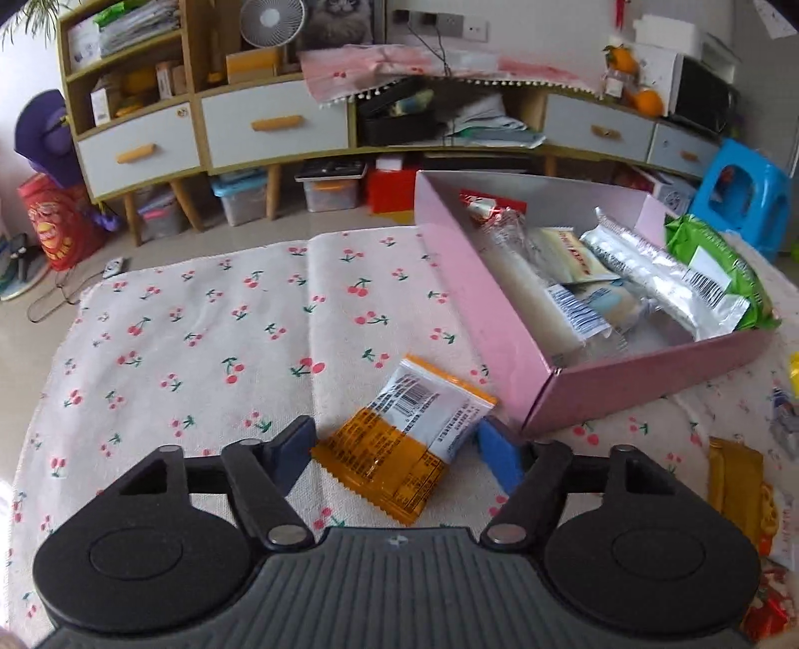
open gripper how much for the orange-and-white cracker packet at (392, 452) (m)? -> 0.041 meters, roughly.
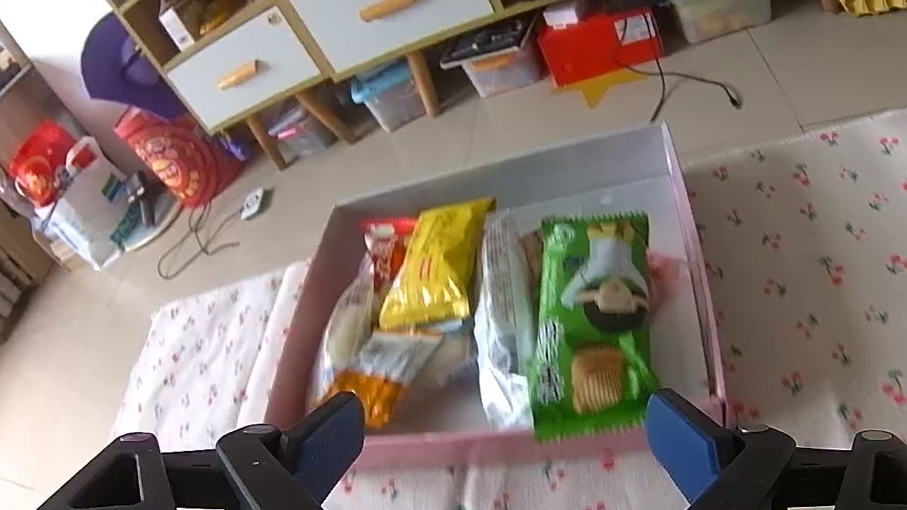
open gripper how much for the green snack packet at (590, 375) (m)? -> 0.049 meters, roughly.
